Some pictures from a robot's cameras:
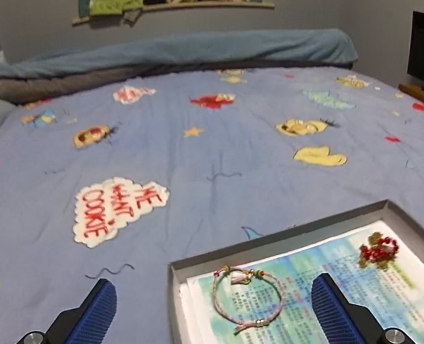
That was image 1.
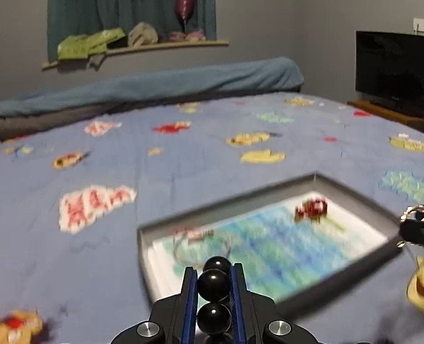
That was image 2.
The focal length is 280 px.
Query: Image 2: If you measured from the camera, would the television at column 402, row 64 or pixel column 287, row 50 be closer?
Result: the television at column 402, row 64
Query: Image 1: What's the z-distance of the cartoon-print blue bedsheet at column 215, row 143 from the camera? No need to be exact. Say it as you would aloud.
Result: twenty-two inches
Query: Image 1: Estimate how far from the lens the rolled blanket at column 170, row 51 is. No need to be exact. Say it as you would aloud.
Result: forty-two inches
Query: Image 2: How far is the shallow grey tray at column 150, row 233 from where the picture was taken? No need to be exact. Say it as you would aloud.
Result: fourteen inches
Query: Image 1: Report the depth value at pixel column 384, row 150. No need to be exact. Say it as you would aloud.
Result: twenty inches
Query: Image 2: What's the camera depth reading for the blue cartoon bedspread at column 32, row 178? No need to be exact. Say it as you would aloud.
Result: twenty-four inches
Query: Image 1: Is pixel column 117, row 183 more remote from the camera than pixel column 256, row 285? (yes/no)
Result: yes
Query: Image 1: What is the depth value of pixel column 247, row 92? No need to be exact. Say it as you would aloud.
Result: thirty-three inches
